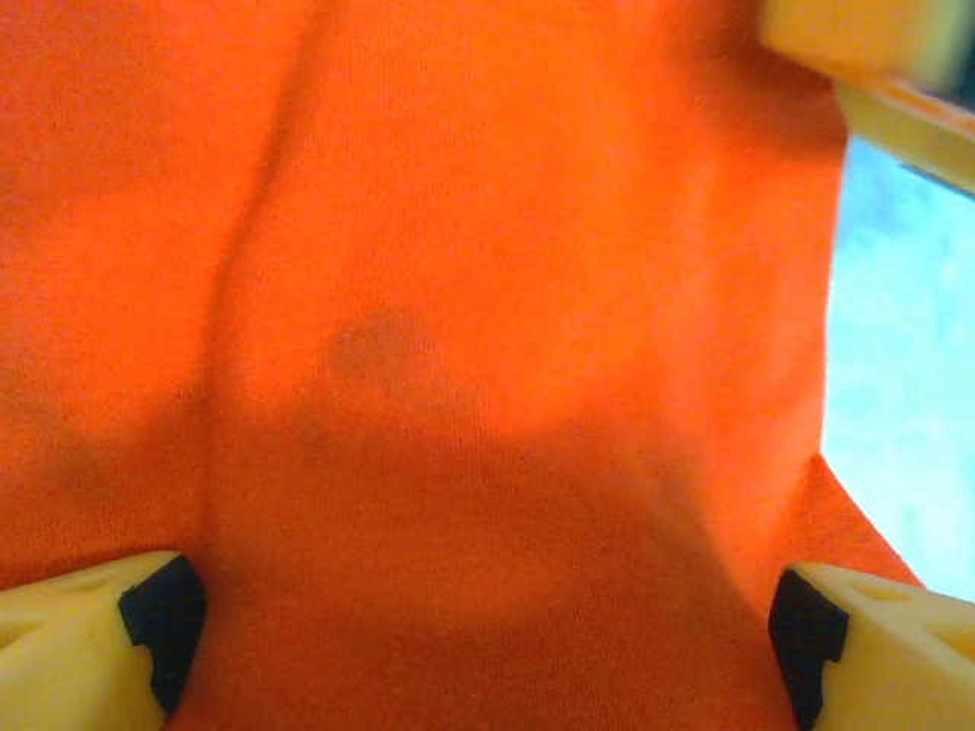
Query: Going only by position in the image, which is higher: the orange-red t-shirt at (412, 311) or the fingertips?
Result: the orange-red t-shirt at (412, 311)
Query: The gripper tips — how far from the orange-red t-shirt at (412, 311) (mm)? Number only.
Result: 51
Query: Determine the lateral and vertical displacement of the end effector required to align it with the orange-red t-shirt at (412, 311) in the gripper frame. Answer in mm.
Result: 13 left, 32 up
